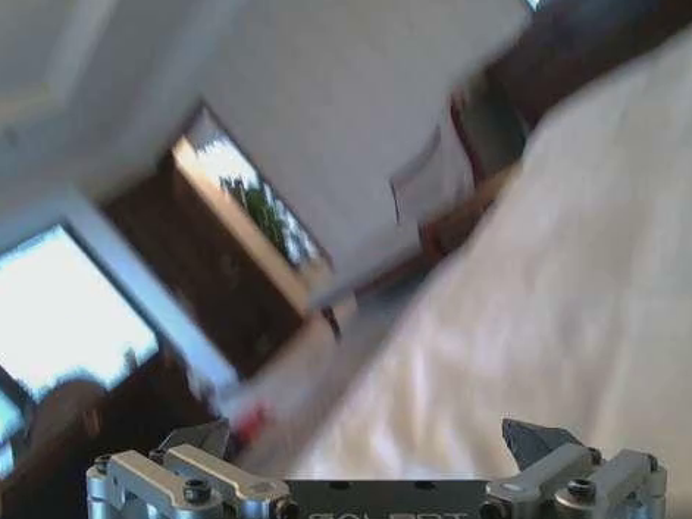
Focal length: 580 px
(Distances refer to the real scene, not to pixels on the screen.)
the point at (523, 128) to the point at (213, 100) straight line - 8.0 feet
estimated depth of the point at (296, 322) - 17.6 feet
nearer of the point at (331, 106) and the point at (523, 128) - the point at (523, 128)
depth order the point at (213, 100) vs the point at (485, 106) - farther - the point at (213, 100)
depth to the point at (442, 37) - 11.7 feet
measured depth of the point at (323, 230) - 15.4 feet
